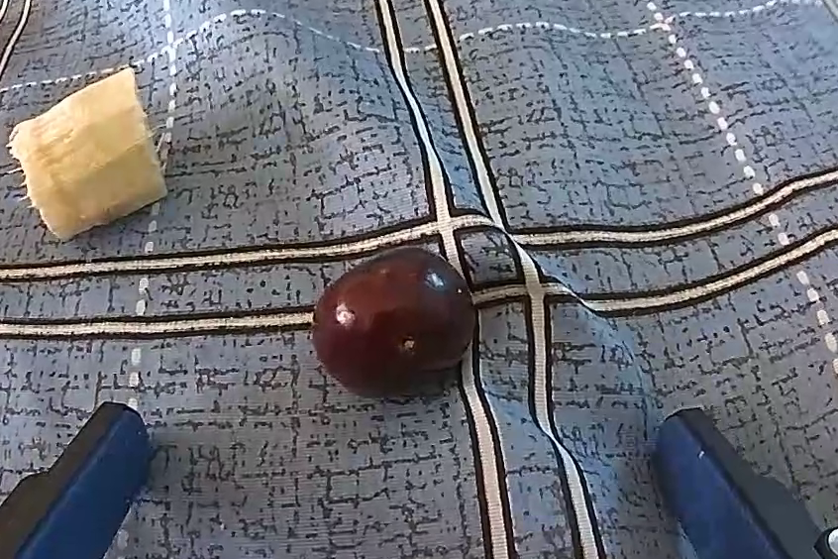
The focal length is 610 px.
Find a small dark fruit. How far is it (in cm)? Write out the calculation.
Location: (398, 321)
Opposite edges: (321, 362), (468, 288)
Span in the image = √((468 − 321)² + (362 − 288)²) = 165 px
Physical span ≈ 2.9 cm
Distance = focal length × physical span ÷ span in the image = 610 × 2.9 ÷ 165 = 10.7 cm
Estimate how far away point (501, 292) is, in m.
0.12
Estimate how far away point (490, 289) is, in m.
0.12
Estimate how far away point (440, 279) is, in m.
0.10
